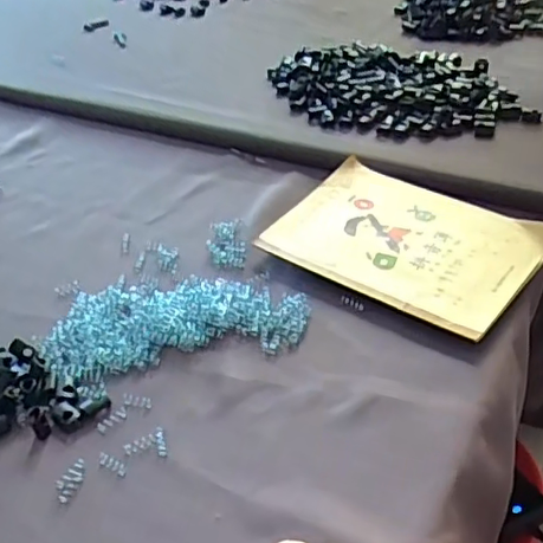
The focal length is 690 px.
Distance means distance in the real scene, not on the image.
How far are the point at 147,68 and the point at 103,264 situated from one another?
36.9cm

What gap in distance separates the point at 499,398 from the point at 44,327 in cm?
35.1

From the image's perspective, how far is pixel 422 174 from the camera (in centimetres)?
63.3

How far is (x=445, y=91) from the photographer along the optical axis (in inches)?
28.59

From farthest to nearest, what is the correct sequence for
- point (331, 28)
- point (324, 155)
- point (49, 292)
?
point (331, 28) > point (324, 155) > point (49, 292)

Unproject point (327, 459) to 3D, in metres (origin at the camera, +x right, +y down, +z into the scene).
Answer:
(0.035, 0.119, 0.425)

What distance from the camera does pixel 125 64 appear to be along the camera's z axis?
0.91m

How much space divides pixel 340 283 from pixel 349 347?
0.07 meters

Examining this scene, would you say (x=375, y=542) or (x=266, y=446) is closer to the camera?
(x=375, y=542)

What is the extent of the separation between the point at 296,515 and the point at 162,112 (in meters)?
0.52

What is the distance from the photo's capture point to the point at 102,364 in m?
0.51

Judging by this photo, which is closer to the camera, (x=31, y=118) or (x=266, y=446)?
(x=266, y=446)

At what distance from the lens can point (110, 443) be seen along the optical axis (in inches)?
17.95

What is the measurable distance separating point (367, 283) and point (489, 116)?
268 mm

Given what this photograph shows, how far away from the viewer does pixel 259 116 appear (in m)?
0.75

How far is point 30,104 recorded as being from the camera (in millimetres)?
868

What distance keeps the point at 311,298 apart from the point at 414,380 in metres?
0.11

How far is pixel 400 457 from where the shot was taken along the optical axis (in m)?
0.42

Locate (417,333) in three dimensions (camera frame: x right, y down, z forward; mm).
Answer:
(108, 46, 499)

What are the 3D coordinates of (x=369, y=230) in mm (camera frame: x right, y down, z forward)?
(85, -35, 586)

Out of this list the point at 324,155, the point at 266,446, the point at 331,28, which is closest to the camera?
the point at 266,446

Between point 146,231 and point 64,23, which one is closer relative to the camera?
point 146,231

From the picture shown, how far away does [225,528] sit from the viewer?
15.70 inches
